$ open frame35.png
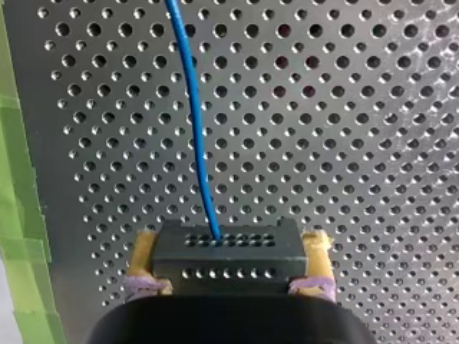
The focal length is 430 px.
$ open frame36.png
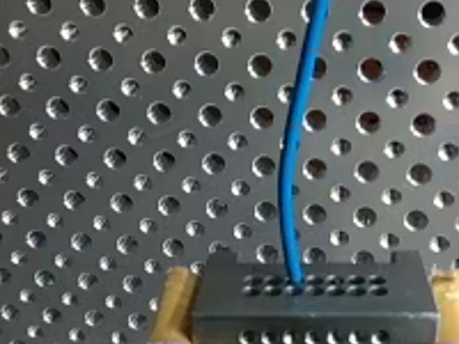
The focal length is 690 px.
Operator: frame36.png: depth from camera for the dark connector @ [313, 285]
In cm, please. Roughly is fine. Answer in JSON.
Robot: {"estimate_cm": 11}
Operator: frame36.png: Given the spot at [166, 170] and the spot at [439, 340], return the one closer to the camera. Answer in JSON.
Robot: {"estimate": "spot at [439, 340]"}
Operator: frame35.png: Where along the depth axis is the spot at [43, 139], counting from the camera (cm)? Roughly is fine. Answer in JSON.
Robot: {"estimate_cm": 33}
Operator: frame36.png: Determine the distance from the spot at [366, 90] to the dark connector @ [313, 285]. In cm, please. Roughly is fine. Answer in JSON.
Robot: {"estimate_cm": 16}
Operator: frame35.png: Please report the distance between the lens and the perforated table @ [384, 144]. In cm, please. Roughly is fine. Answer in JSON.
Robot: {"estimate_cm": 34}
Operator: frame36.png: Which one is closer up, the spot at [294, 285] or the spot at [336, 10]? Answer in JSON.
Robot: {"estimate": "spot at [294, 285]"}
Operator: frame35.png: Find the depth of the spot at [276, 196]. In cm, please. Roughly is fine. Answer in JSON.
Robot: {"estimate_cm": 35}
